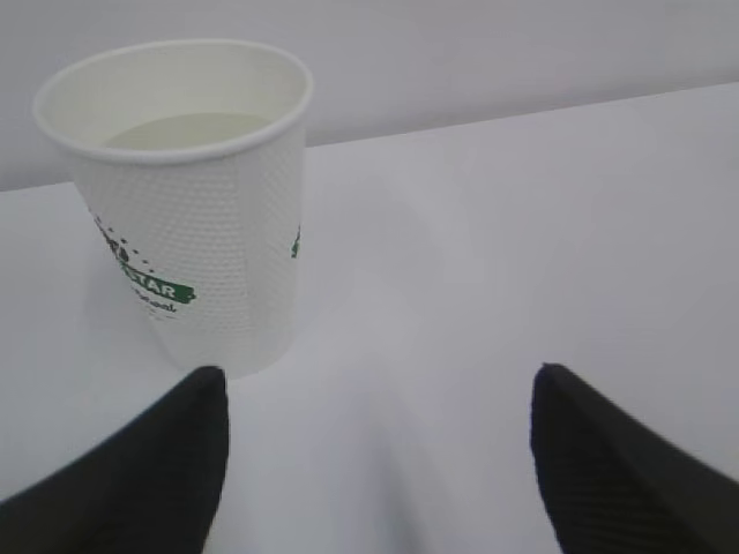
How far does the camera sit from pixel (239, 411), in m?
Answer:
roughly 0.226 metres
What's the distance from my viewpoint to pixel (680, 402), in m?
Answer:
roughly 0.233 metres
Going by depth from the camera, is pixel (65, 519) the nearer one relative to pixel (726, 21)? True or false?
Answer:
true
